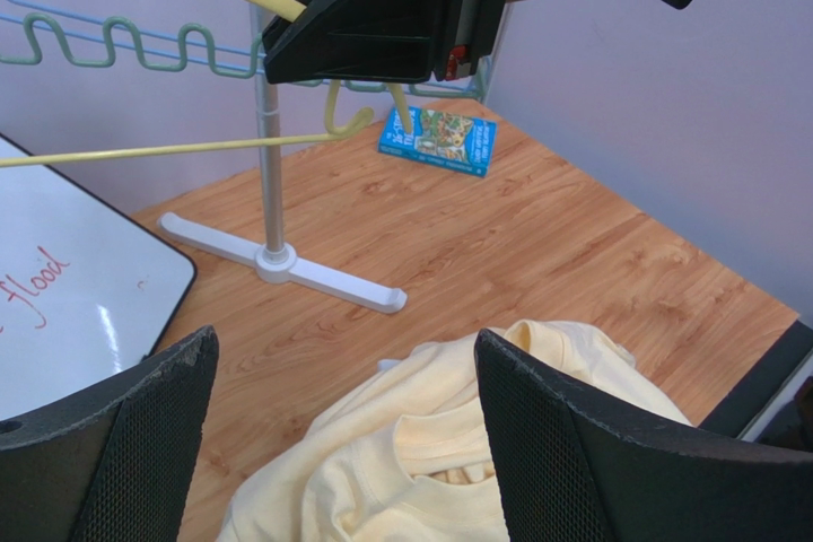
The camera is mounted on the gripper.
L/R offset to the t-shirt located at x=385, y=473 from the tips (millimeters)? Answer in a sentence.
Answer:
The arm's lateral step to align the jaws with the t-shirt located at x=385, y=473 is 24 millimeters right.
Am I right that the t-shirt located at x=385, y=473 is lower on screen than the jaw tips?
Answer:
Yes.
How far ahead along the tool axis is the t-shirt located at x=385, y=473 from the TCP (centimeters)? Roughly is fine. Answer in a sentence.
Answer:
The forward offset of the t-shirt located at x=385, y=473 from the gripper's fingertips along the gripper's pointing direction is 2 centimeters.
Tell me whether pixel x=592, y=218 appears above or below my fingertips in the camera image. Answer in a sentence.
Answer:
In the camera image, pixel x=592, y=218 is above the fingertips.
